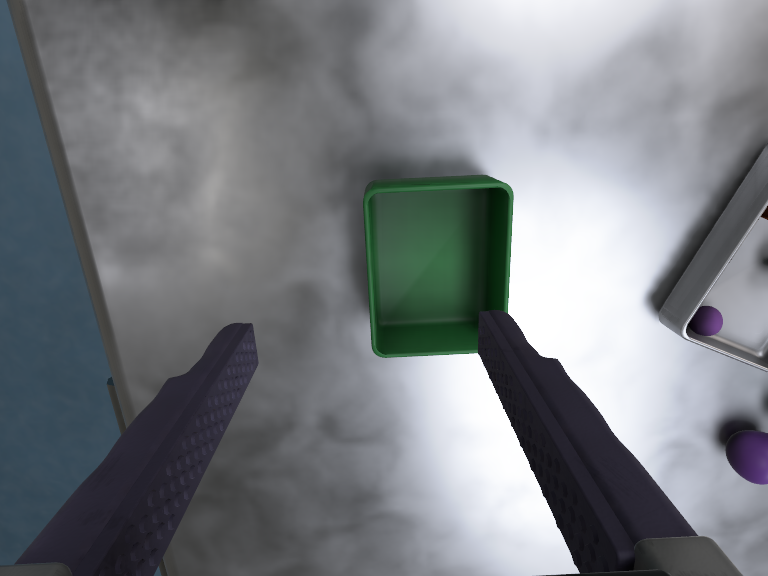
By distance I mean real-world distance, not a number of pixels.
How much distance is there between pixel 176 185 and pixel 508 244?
0.201 metres

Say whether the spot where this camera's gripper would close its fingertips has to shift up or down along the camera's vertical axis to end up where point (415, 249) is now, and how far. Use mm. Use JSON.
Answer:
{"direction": "up", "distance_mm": 43}

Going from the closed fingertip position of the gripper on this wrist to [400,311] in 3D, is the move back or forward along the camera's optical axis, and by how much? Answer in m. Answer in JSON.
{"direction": "forward", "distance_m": 0.139}

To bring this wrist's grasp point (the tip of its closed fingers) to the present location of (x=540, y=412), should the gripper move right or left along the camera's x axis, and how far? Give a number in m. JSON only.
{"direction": "right", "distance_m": 0.042}

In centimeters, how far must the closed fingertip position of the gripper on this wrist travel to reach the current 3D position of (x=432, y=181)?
12.1

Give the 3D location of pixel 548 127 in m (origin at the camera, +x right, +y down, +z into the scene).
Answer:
(0.098, -0.095, 0.271)

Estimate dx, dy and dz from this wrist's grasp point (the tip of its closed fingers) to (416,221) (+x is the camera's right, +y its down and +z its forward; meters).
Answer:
(0.027, -0.060, 0.119)

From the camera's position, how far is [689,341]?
1.050 feet

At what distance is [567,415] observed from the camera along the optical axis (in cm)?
10.2

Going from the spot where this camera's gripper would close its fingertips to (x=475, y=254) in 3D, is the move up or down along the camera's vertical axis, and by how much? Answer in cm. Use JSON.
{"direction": "up", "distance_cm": 4.0}

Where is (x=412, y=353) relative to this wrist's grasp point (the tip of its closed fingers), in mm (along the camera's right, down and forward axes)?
(23, 21, 104)

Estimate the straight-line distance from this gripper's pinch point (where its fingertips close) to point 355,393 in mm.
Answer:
173

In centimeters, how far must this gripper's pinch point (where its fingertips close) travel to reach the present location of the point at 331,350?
15.6

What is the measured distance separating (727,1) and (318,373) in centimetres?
32.9

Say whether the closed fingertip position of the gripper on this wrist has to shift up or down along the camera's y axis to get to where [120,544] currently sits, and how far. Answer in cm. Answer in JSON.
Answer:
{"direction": "down", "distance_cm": 2.6}

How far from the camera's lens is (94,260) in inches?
11.57

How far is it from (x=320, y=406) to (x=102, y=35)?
0.864 ft

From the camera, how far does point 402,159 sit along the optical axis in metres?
0.276

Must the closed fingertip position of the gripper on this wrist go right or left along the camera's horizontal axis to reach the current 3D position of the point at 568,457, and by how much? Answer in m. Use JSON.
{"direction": "right", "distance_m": 0.043}

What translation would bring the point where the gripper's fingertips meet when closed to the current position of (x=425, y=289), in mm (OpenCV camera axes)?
(34, -17, 134)
